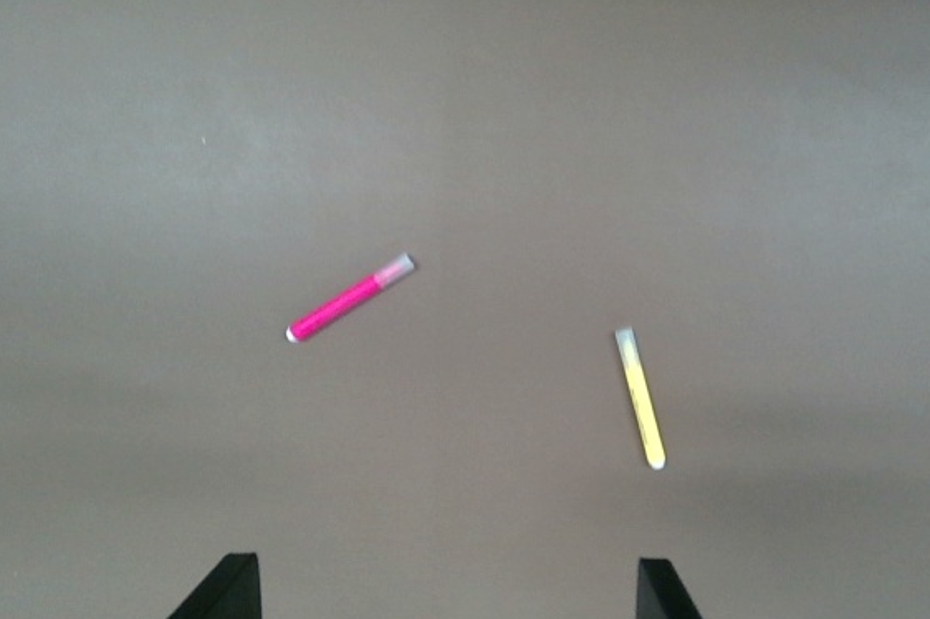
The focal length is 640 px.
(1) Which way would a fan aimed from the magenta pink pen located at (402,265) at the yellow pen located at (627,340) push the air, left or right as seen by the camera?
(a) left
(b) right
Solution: (b)
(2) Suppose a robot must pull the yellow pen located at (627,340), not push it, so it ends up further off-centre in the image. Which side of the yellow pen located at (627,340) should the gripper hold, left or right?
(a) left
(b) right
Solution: (b)
